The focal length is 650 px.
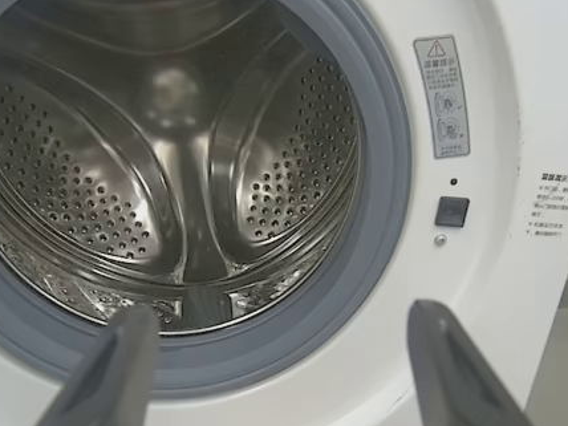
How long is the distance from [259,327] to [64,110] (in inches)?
16.91

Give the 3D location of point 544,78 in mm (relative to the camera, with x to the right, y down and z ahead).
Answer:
(175, -89, 441)

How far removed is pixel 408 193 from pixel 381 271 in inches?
2.47

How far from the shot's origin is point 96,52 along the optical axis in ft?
2.55

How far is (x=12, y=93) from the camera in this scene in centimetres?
78.8

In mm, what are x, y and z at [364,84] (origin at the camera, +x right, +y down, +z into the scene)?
(54, -85, 444)

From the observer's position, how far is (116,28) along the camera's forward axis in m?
0.76

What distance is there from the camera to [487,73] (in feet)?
1.47

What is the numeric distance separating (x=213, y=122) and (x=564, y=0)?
47.6 centimetres

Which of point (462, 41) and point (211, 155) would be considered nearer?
point (462, 41)

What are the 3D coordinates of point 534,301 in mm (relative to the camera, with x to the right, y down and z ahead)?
(195, 70, 500)

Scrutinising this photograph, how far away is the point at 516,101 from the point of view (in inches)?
17.50

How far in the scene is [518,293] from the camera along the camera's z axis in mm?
497

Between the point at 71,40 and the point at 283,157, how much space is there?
0.29 metres

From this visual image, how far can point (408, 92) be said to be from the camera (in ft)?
1.49

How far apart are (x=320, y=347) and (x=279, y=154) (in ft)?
1.21

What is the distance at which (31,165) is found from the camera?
0.82 meters

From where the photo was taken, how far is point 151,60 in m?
0.79

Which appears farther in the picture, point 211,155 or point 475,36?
point 211,155

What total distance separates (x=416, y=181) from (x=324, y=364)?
165 mm
